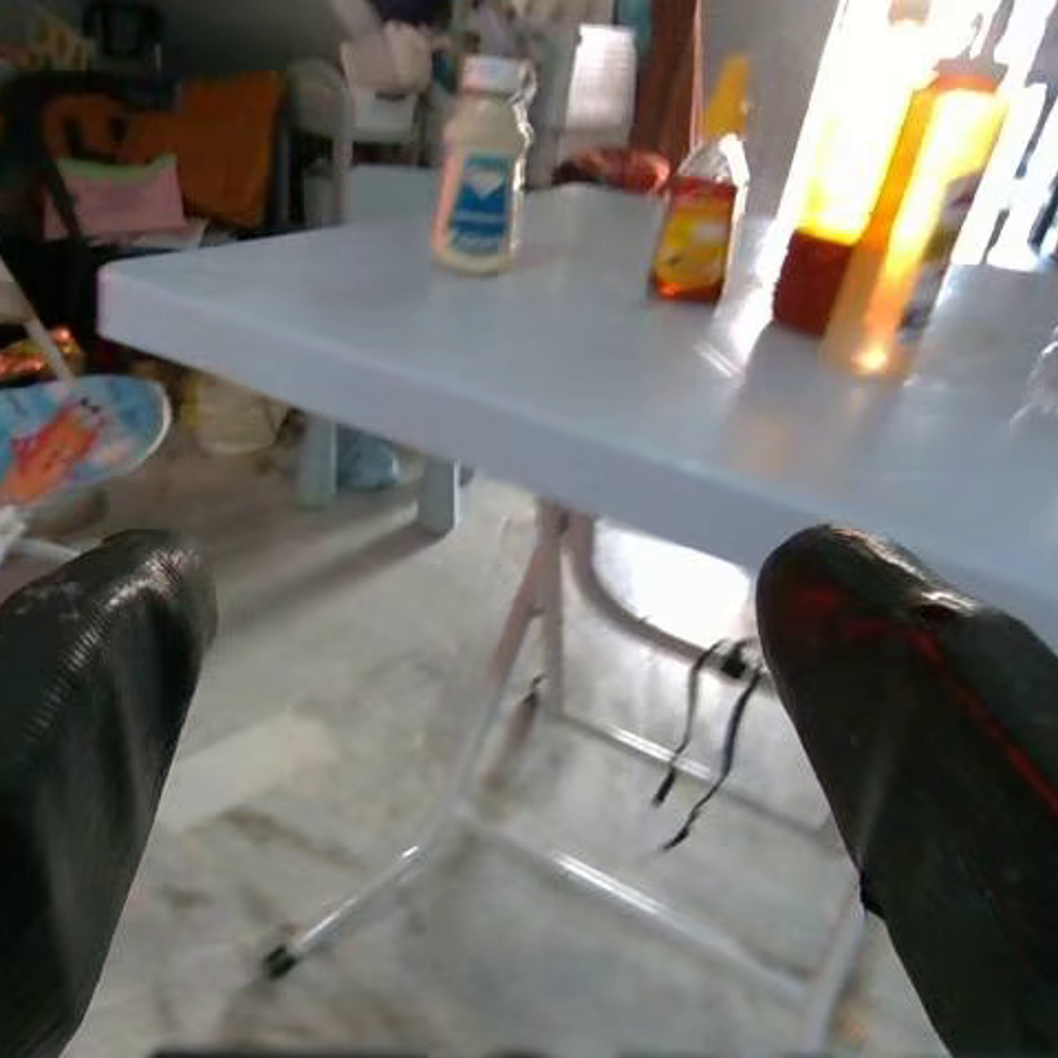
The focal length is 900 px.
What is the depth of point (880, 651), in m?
0.078
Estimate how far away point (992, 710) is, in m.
0.065
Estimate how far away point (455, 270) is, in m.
0.678
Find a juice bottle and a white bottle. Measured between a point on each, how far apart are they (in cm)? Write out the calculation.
Juice bottle: at (708, 181), depth ≈ 63.5 cm
White bottle: at (488, 131), depth ≈ 63.0 cm
Offset across the image ≈ 16.0 cm
Depth offset = 63.5 − 63.0 = 0.5 cm
Straight-line distance = √(offset across the image² + depth offset²) = √(16.0² + 0.5²) = 16.0 cm
